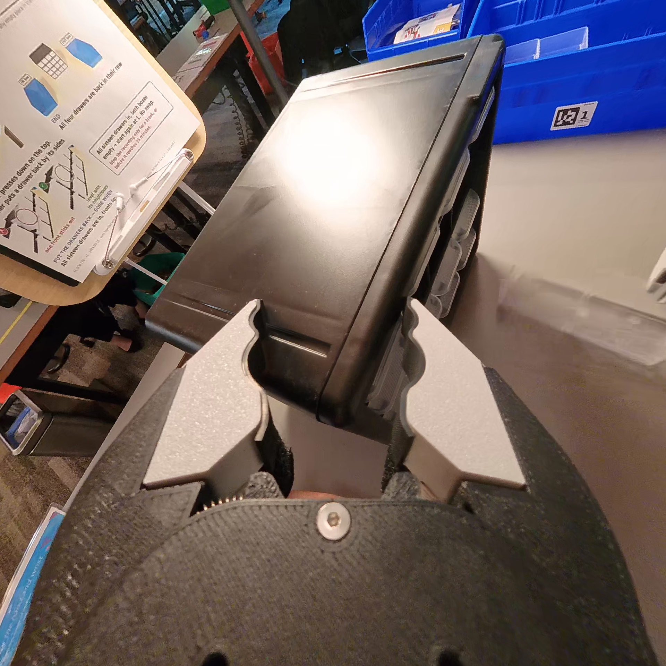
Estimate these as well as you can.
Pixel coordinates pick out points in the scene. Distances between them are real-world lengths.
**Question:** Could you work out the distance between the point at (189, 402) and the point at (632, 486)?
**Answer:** 13.2 in

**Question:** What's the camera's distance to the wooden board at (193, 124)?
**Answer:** 16.1 in

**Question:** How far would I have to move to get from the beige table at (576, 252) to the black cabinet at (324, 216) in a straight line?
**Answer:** 12.5 in

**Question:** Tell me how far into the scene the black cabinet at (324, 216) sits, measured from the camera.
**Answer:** 6.5 in

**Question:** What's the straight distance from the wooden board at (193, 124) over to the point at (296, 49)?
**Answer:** 93.5 in

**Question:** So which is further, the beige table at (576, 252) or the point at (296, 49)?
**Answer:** the point at (296, 49)

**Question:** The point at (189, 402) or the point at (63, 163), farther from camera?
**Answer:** the point at (63, 163)

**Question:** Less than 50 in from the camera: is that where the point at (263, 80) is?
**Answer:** no

